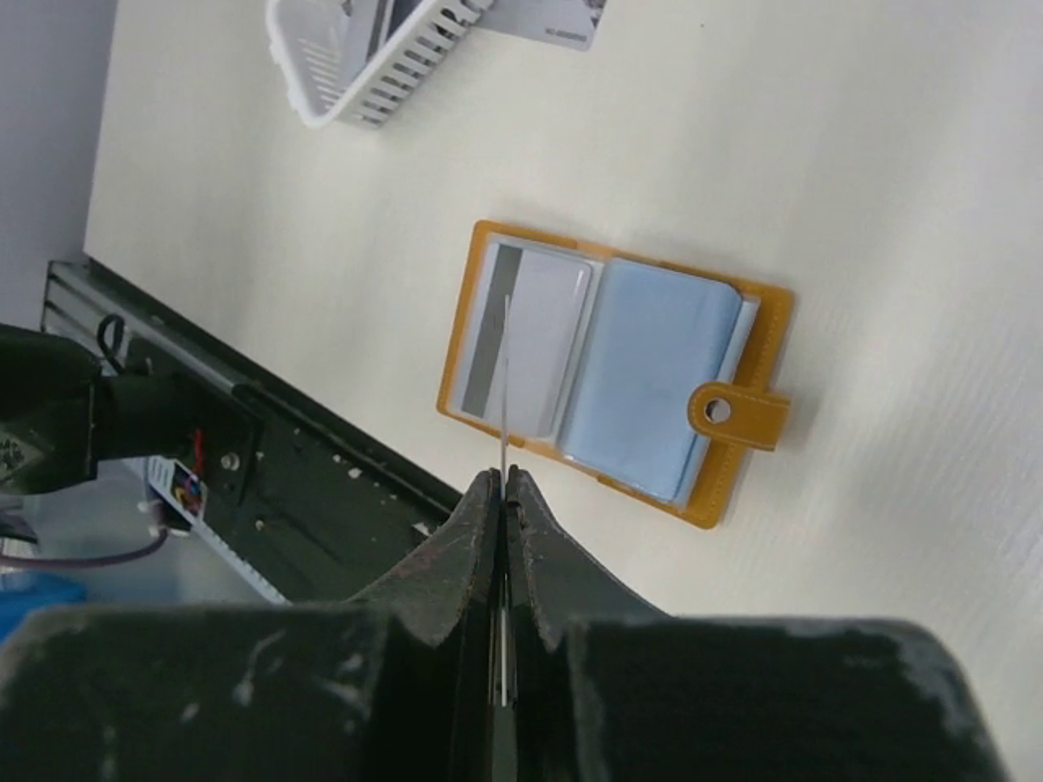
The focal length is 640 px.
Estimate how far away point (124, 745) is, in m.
0.029
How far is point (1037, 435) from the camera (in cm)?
20.9
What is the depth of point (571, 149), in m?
0.307
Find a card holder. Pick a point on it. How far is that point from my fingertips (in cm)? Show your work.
Where the fingertips would meet: pixel (505, 483), depth ≈ 14.9 cm
Card holder: pixel (642, 357), depth ≈ 27.7 cm
Ahead = object depth - fingertip depth = 27.7 - 14.9 = 12.8 cm
Right of the fingertips ≈ 5.6 cm
Down from the fingertips ≈ -3.7 cm
Distance = √(ahead² + right² + down²) = √(12.8² + 5.6² + (-3.7)²) = 14.5 cm
